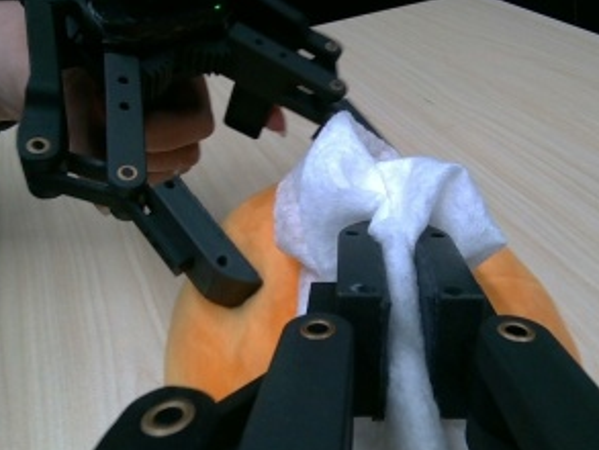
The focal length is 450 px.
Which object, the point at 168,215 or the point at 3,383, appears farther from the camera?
the point at 3,383

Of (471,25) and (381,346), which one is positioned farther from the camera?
(471,25)

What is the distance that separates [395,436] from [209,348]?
0.05m

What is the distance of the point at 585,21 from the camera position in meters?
1.35

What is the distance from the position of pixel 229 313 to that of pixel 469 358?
2.43 inches

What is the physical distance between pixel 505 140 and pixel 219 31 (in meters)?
0.24

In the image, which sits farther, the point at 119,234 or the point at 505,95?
the point at 505,95

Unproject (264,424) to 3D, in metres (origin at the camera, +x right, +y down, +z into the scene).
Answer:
(-0.004, 0.022, 0.050)

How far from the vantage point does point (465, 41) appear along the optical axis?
471 mm

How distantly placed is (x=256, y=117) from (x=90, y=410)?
14.8 cm

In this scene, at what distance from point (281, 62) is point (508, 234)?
16.9cm

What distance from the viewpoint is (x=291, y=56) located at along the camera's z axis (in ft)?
0.58

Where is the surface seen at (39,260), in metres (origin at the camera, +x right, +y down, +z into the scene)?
(-0.152, 0.021, 0.279)

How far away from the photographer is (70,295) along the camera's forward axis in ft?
0.84

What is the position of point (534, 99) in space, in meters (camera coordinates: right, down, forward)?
(0.206, -0.111, 0.370)

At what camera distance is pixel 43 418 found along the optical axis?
204mm

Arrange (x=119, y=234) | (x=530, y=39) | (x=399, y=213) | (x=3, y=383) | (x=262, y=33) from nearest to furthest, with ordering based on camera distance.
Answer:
(x=399, y=213) < (x=262, y=33) < (x=3, y=383) < (x=119, y=234) < (x=530, y=39)

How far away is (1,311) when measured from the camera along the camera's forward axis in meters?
0.25

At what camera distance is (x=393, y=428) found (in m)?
0.07

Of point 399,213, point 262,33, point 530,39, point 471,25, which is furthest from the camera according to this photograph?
point 471,25

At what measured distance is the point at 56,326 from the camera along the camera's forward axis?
0.24m

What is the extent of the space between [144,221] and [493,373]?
108 millimetres

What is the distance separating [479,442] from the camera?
0.218 feet
